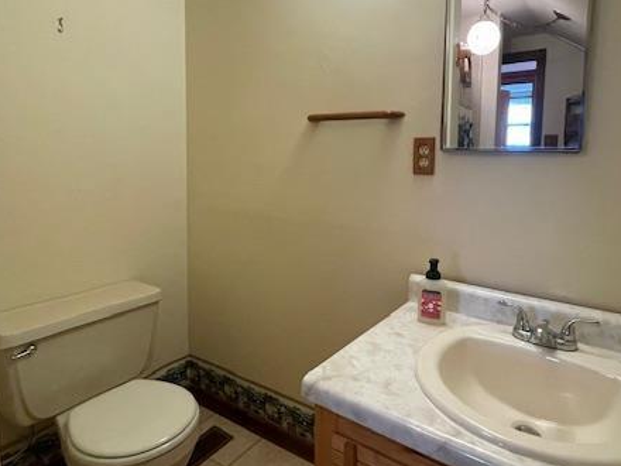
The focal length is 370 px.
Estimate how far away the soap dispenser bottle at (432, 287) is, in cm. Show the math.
Edge pixels: (431, 258), (430, 323)
Physical size ~ 18.7 cm
Size in pixels = sqrt((431 - 430)**2 + (323 - 258)**2) = 65 px
Distance from the camera = focal length * physical size / size in pixels = 370 * 18.7 / 65 = 106.4 cm
